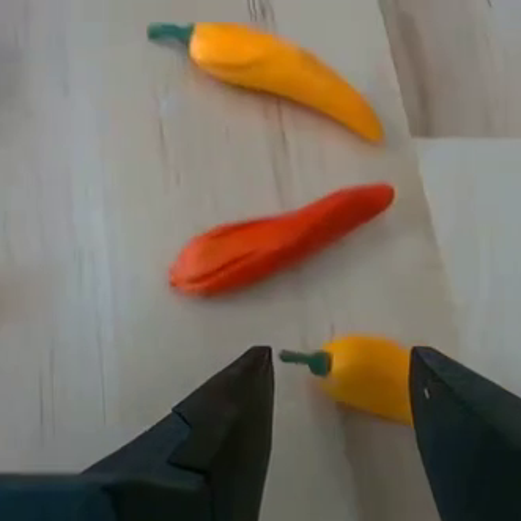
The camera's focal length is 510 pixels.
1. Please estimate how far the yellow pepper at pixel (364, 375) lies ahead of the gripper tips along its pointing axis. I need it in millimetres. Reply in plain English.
The fingertips would come level with the yellow pepper at pixel (364, 375) after a forward move of 8 millimetres.
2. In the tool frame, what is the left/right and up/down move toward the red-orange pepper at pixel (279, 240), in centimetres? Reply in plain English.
The alignment correction needed for the red-orange pepper at pixel (279, 240) in gripper coordinates is 1.5 centimetres to the left and 2.4 centimetres up.
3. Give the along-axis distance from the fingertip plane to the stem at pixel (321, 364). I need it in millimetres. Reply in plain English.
In the gripper's forward direction, the gap from the tips to the stem at pixel (321, 364) measures 10 millimetres.
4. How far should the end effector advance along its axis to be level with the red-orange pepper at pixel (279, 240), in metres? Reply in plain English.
The forward distance from the fingertips along the tool axis to the red-orange pepper at pixel (279, 240) is 0.021 metres.
